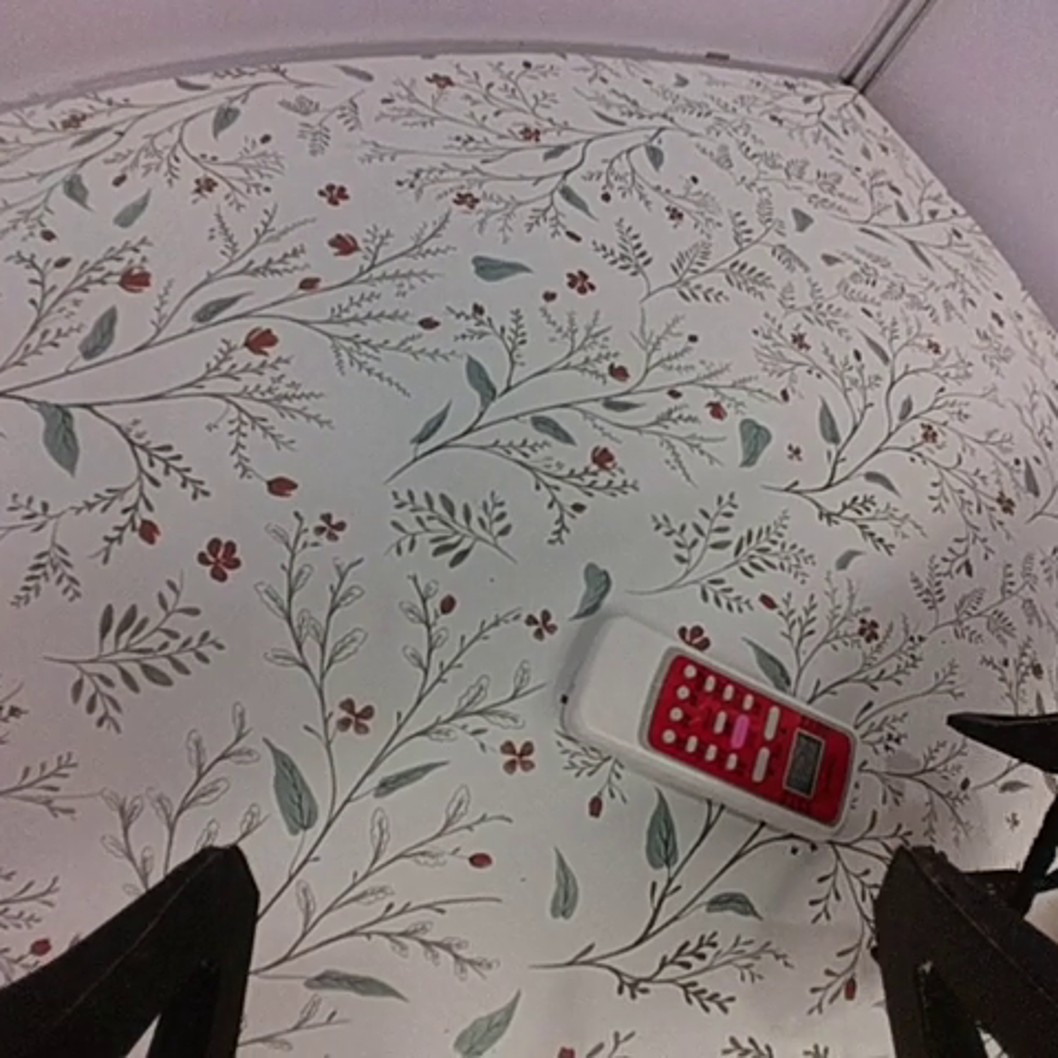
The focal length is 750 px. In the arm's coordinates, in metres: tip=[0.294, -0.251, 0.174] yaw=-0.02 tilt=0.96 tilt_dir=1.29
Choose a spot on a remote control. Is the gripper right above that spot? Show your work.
Remote control: at (695, 726)
Where the gripper would land: (395, 883)
Offset right in the picture ≈ 0.111 m
Offset up in the picture ≈ 0.062 m
Picture right, in the arm's axes = (cos(yaw), sin(yaw)) = (cos(-0.02), sin(-0.02)) = (1.000, -0.020)
Picture up, in the arm's axes = (-sin(yaw), cos(yaw)) = (0.020, 1.000)
Move = offset right × picture right + offset up × picture up = 0.111 × (1.000, -0.020) + 0.062 × (0.020, 1.000) = (0.112, 0.060) m
Target = tip + move = (0.294, -0.251) + (0.112, 0.060) = (0.406, -0.191) m
Length of the move = √(0.112² + 0.060²) = 0.127 m
Lined up (within 0.02 m)? 0.127 ≥ 0.02, so no
